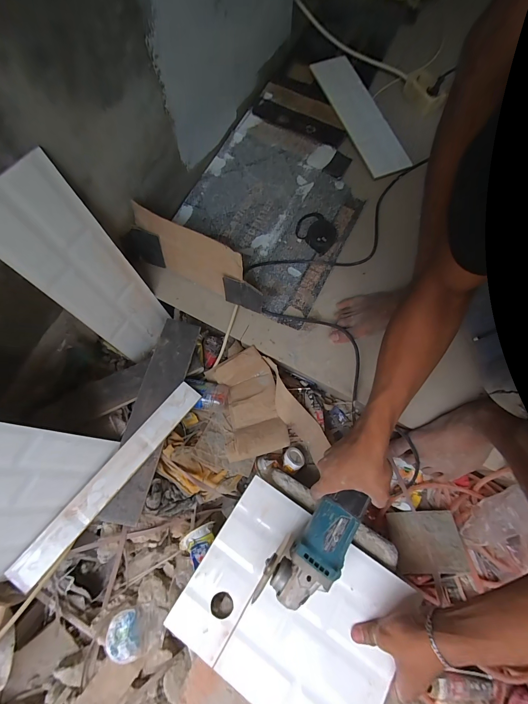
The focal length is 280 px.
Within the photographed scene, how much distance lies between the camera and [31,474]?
42.4 cm

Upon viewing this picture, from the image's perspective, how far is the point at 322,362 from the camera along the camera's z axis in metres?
0.593

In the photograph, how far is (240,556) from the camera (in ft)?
1.500

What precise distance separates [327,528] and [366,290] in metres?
0.469

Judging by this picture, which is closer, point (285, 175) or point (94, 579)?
point (94, 579)

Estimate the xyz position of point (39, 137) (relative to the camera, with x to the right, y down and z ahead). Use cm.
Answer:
(-27.4, -26.2, 34.4)

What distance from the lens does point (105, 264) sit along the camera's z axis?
1.589 feet

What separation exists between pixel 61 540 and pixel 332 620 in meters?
0.451

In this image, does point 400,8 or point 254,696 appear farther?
point 400,8

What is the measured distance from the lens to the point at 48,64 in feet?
1.024

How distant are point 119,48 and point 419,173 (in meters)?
0.678

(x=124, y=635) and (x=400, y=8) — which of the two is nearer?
(x=124, y=635)

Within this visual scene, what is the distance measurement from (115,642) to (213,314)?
60.1cm

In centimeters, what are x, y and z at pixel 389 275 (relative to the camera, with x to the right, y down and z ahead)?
(28.2, -17.2, 63.3)

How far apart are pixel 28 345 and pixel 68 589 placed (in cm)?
42.0

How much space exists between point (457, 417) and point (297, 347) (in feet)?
1.062

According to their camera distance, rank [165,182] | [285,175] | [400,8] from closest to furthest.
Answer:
[165,182] → [285,175] → [400,8]

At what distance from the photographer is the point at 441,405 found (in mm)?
575

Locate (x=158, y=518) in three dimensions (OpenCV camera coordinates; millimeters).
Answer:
(-197, 312, 525)

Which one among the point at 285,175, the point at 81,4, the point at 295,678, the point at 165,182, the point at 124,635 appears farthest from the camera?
the point at 285,175

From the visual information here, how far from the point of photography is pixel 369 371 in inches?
23.33

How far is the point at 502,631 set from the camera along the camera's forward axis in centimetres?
32.6

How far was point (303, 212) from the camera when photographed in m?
0.682
